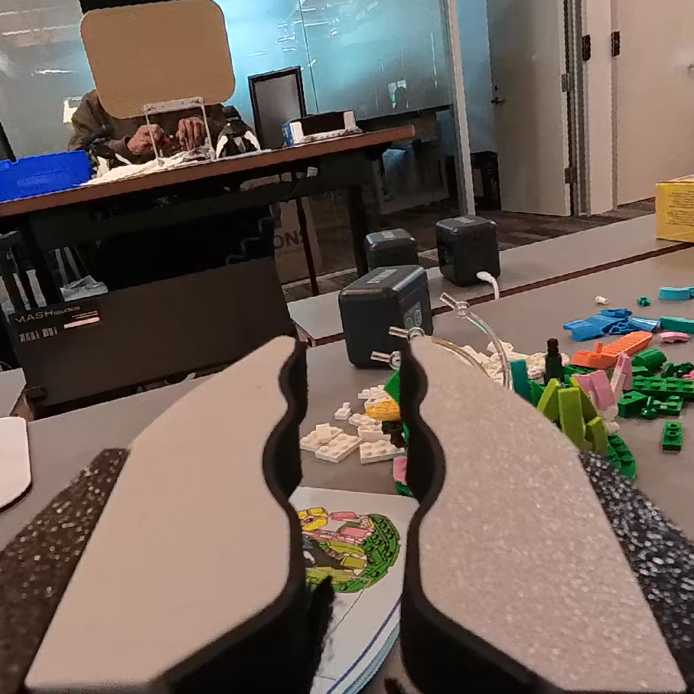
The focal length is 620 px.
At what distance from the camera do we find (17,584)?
0.232ft

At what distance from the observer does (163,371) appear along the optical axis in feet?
1.932

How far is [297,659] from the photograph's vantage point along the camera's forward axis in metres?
0.075

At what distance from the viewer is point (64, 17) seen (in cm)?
344.0

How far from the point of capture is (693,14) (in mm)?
4633

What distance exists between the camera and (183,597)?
6.9 cm

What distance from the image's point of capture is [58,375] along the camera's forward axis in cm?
57.1
